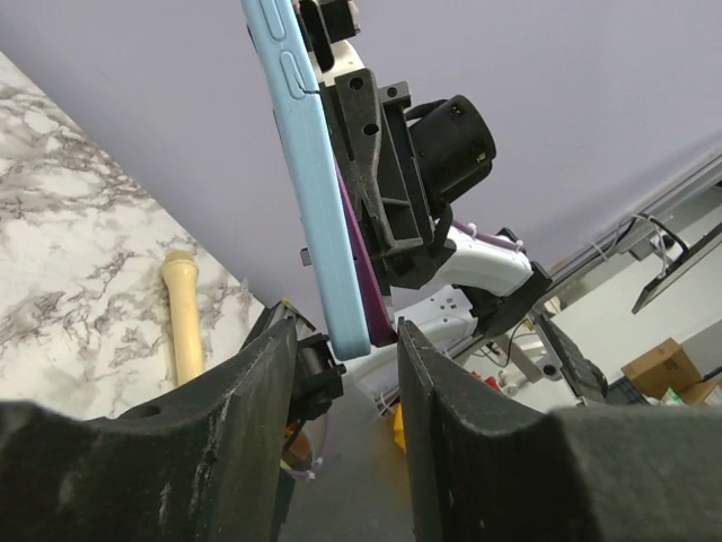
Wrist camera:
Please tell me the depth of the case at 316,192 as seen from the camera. About 4.9 inches.
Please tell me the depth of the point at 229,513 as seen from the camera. About 2.9 inches.
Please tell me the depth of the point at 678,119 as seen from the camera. About 27.6 inches.
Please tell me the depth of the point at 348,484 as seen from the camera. About 25.9 inches.
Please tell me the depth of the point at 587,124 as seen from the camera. About 28.0 inches.
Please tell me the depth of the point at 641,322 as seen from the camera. About 106.0 inches.
